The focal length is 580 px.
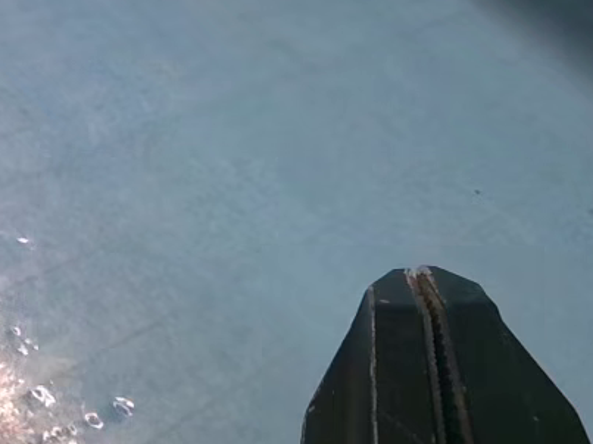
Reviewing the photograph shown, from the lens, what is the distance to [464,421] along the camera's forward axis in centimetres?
6.3

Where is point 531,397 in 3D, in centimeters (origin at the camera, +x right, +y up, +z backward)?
(2.7, -2.0, -6.5)

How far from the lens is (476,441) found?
61mm

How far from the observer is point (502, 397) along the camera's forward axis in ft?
0.212

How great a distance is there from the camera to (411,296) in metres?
0.080

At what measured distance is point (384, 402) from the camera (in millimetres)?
65

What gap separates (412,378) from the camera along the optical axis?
67 millimetres

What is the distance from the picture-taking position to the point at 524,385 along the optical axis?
6.6 centimetres

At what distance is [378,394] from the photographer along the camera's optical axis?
6.5 centimetres

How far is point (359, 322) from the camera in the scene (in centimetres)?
7.7
